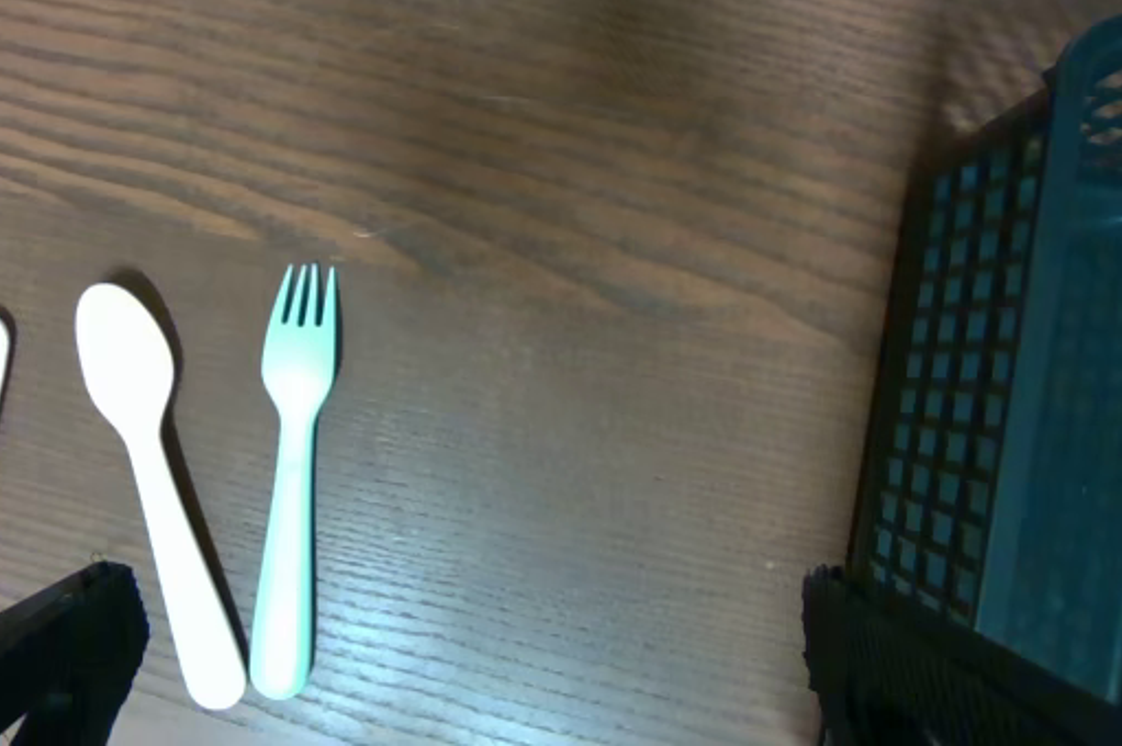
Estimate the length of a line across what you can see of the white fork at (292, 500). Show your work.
Physical size ≈ 15.9 cm
Edges: (285, 699), (302, 267)
Size in the image = √((302 - 285)² + (699 - 267)²) = 432 px
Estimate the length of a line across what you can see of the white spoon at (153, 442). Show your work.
Physical size ≈ 16.0 cm
Edges: (100, 283), (238, 698)
Size in the image = √((238 - 100)² + (698 - 283)²) = 437 px
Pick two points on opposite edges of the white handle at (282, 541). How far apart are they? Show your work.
Physical size ≈ 10.3 cm
Edges: (282, 420), (282, 698)
Size in the image = 698 - 420 = 278 px
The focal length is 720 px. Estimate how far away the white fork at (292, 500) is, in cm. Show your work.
Distance = focal length · physical size / size in the image = 720 · 15.9 / 432 = 26.5 cm
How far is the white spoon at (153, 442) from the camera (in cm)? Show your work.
Distance = focal length · physical size / size in the image = 720 · 16.0 / 437 = 26.4 cm
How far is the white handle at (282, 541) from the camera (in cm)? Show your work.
Distance = focal length · physical size / size in the image = 720 · 10.3 / 278 = 26.7 cm
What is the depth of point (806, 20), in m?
0.26
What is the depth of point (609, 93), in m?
0.27
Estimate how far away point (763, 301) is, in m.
0.26
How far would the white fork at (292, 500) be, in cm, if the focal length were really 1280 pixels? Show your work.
Distance = focal length · physical size / size in the image = 1280 · 15.9 / 432 = 47.1 cm
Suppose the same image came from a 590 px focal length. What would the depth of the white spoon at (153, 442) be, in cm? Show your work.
Distance = focal length · physical size / size in the image = 590 · 16.0 / 437 = 21.6 cm
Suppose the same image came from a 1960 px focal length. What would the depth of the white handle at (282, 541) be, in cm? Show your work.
Distance = focal length · physical size / size in the image = 1960 · 10.3 / 278 = 72.6 cm
